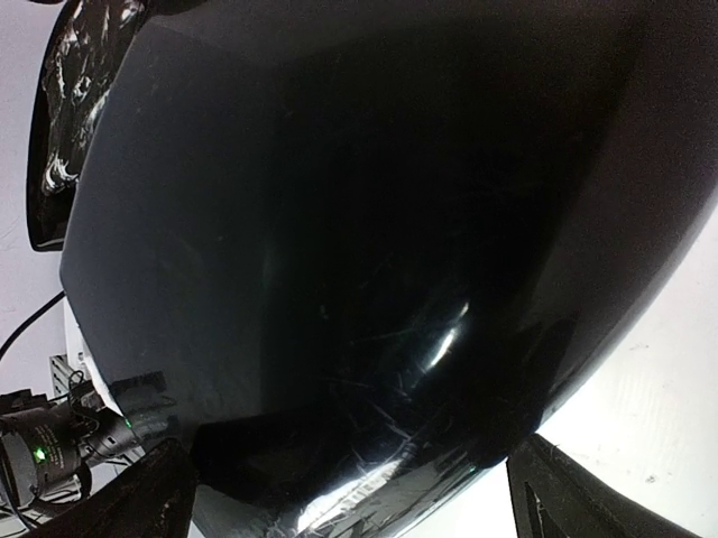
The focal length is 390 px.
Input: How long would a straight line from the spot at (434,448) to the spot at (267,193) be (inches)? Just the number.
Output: 2.9
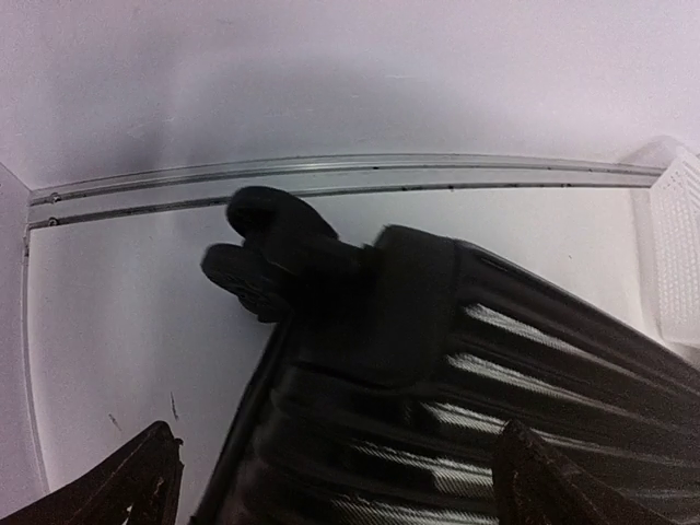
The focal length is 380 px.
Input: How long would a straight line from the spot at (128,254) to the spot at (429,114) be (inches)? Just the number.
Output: 12.9
